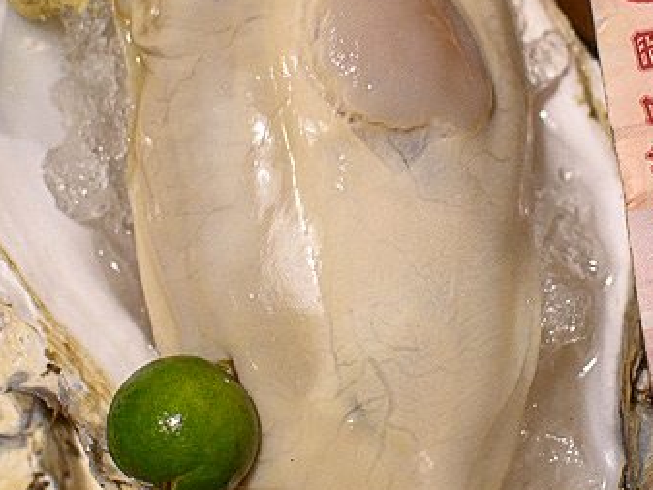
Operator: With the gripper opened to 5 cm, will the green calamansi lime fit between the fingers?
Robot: Yes.
